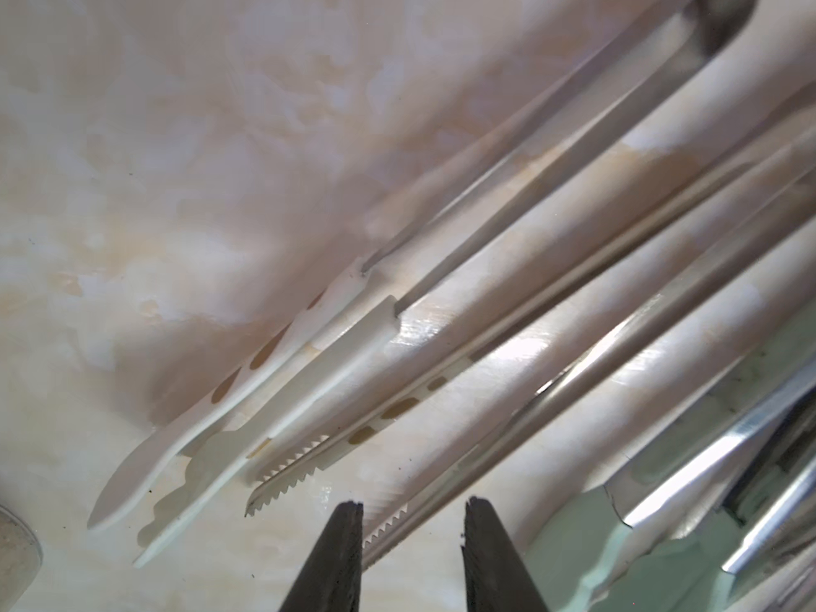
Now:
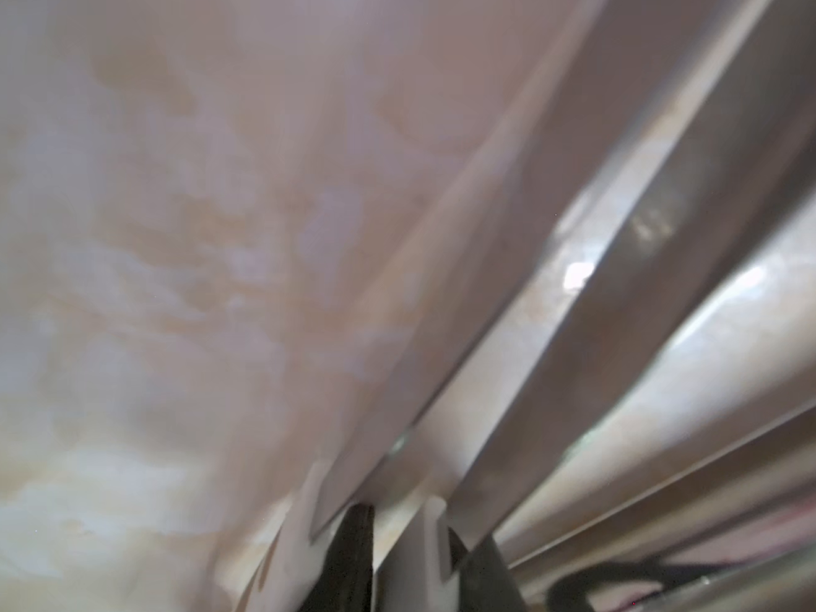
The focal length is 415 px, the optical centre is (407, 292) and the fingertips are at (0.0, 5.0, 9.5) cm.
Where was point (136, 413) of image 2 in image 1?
[241, 199]
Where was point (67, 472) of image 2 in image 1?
[169, 250]
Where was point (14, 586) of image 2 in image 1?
[65, 380]
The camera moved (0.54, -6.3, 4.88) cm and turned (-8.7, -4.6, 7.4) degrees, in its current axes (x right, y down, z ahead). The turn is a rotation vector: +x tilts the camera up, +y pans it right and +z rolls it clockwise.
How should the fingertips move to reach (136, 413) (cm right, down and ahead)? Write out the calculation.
In image 1: (241, 199)
Lens distortion: small
Corrected for the turn = (241, 199) rotated by (8.7, 4.6, -7.4) degrees = (258, 155)
Shift in y = 155 - 413 = -258 px
Pixels from centre = 155 - 292 = -137 px
Depth = (focal length * move down - pixels from centre * move ahead) / shift = (415 * (-6.3) - (-137) * 4.88) / (-258) = (-2614.5 - (-668.56)) / (-258) = -1945.94 / (-258) = 7.5 cm
Right of the camera = (x - centre x) * depth / focal length = (136 - 407) * 7.5 / 415 = -4.9 cm
Down from the camera = (y - centre y) * depth / focal length = (413 - 292) * 7.5 / 415 = 2.2 cm
Offset = (right, down, depth) - fingertips = (-4.9, 2.2, 7.5) - (0.0, 5.0, 9.5) = (-4.9, -2.8, -2.0) cm
Between the fingers? no
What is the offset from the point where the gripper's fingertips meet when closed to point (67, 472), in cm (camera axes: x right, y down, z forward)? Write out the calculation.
In image 1: (169, 250)
Lens distortion: small
Corrected for the turn = (169, 250) rotated by (8.7, 4.6, -7.4) degrees = (200, 217)
Shift in y = 217 - 472 = -255 px
Pixels from centre = 217 - 292 = -75 px
Depth = (focal length * move down - pixels from centre * move ahead) / shift = (415 * (-6.3) - (-75) * 4.88) / (-255) = (-2614.5 - (-366)) / (-255) = -2248.5 / (-255) = 8.8 cm
Right of the camera ≈ -7.2 cm
Down from the camera ≈ 3.6 cm
Offset = (right, down, depth) - fingertips = (-7.2, 3.6, 8.8) - (0.0, 5.0, 9.5) = (-7.2, -1.4, -0.7) cm
Between the fingers? no
